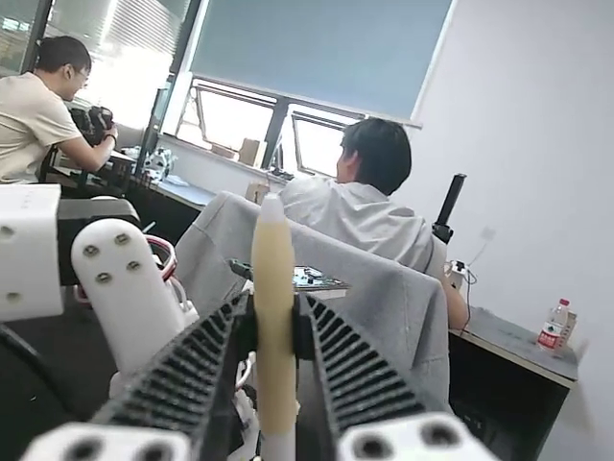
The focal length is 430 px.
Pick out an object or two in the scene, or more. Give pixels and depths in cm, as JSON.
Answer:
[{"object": "pen", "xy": [271, 288], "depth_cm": 12.1}]

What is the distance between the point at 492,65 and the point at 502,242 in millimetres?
778

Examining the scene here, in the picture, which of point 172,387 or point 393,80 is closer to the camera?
point 172,387

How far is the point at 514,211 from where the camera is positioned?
1753 mm

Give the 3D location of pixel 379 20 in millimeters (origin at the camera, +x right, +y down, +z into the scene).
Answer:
(393, -1043, 2215)

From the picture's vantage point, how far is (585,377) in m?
1.532

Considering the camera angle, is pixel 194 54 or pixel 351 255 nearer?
pixel 351 255

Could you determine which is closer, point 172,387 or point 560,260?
point 172,387

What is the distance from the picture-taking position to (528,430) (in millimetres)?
1374

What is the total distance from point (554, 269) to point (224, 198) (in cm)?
138.2

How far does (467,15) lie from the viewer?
6.529 feet

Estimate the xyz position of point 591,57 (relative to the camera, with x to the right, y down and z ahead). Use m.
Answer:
(1.142, -0.667, 1.712)

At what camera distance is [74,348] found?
0.551 m

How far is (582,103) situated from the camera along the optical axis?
67.04 inches

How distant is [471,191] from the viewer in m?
1.851

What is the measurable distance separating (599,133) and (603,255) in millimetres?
470

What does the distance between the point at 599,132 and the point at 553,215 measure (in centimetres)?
35.8

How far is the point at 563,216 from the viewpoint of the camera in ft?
5.448
